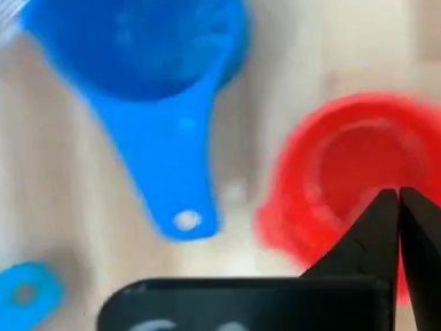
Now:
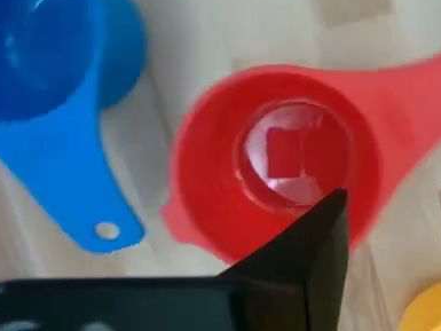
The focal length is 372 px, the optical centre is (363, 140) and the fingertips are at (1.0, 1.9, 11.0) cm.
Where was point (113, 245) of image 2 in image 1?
[189, 236]
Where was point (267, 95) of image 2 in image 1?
[363, 119]
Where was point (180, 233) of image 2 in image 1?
[272, 236]
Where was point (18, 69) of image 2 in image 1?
[131, 50]
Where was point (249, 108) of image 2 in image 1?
[342, 127]
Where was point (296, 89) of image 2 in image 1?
[392, 118]
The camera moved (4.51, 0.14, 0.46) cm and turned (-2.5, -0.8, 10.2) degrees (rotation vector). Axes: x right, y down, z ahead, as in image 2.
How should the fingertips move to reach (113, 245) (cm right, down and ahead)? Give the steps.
Same point in image 1: (189, 236)
Lens distortion: small
Corrected for the turn = (189, 236) rotated by (2.5, 0.8, -10.2) degrees = (215, 247)
Disparity in x = 215 - 113 = 102 px
Pixels from centre = 215 - 363 = -148 px
Depth = (focal length * move right - pixels from centre * move ahead) / disparity = (372 * 4.51 - (-148) * 0.46) / 102 = (1677.72 - (-68.08)) / 102 = 1745.8 / 102 = 17.1 cm
Right of the camera = (x - centre x) * depth / focal length = (113 - 363) * 17.1 / 372 = -11.5 cm
Down from the camera = (y - centre y) * depth / focal length = (245 - 140) * 17.1 / 372 = 4.8 cm
Offset = (right, down, depth) - fingertips = (-11.5, 4.8, 17.1) - (1.0, 1.9, 11.0) = (-12.5, 2.9, 6.1) cm
Between the fingers? no
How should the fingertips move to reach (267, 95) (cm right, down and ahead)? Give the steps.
Same point in image 1: (363, 119)
Lens distortion: small
Corrected for the turn = (363, 119) rotated by (2.5, 0.8, -10.2) degrees = (363, 103)
Disparity in x = 363 - 267 = 96 px
Pixels from centre = 363 - 363 = 0 px
Depth = (focal length * move right - pixels from centre * move ahead) / disparity = (372 * 4.51 - 0 * 0.46) / 96 = (1677.72 - 0) / 96 = 1677.72 / 96 = 17.5 cm
Right of the camera = (x - centre x) * depth / focal length = (267 - 363) * 17.5 / 372 = -4.5 cm
Down from the camera = (y - centre y) * depth / focal length = (95 - 140) * 17.5 / 372 = -2.1 cm
Offset = (right, down, depth) - fingertips = (-4.5, -2.1, 17.5) - (1.0, 1.9, 11.0) = (-5.5, -4.0, 6.5) cm
Between the fingers? no
